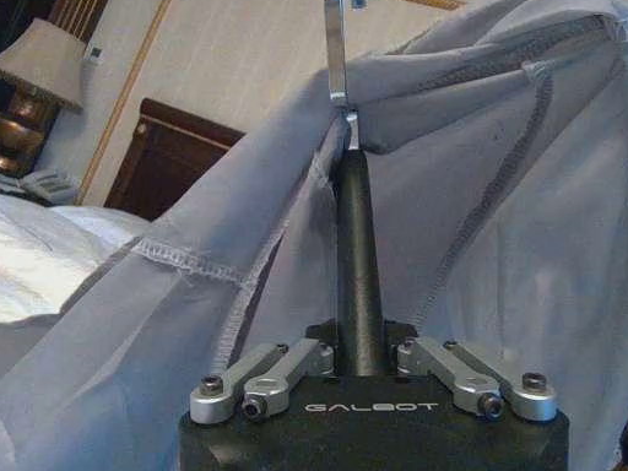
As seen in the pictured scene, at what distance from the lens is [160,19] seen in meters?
2.390

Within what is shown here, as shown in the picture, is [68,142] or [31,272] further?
[68,142]

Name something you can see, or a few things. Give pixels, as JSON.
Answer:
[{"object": "metal hook", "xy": [336, 9]}]

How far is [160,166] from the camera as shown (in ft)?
7.204

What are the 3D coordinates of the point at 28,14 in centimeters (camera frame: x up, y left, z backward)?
(144.1, 185.3, -314.6)

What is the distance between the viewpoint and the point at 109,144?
2.390 metres

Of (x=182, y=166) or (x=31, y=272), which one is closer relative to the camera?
(x=31, y=272)

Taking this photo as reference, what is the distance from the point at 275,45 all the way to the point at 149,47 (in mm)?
695

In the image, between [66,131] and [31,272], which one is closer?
[31,272]

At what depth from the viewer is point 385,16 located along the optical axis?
198.3cm

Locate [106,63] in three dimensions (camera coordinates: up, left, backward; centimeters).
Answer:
(88.2, 106.2, -247.4)

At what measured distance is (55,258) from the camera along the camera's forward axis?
3.574 feet

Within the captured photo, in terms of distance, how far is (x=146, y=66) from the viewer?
2378 millimetres

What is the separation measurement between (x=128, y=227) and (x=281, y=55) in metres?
0.987

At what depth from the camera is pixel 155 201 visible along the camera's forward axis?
218.1cm

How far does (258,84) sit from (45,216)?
1.065 meters

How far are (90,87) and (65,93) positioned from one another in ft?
0.832

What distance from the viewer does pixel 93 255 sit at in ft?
4.308
